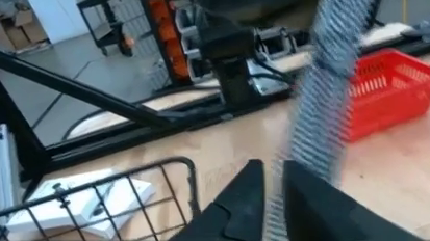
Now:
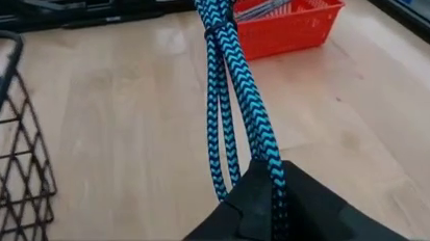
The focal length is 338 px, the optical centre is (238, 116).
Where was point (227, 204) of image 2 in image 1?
on the gripper
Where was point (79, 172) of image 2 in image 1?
out of view
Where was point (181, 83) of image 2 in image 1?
hidden
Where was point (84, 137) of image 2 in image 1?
hidden
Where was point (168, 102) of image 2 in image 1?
hidden
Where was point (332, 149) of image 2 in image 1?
out of view
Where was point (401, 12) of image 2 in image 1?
out of view
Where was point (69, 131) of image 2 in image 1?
hidden
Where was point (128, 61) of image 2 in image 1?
[248, 154]
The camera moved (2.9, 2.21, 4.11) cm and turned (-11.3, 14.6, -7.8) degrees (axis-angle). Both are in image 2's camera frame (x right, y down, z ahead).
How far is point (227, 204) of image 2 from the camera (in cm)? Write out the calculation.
Same point in image 1: it moves with the camera, so can't triangulate
Depth ~ 7.3 cm
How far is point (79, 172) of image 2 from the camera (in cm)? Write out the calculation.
Same point in image 1: out of view, so can't triangulate
Depth ~ 28.3 cm
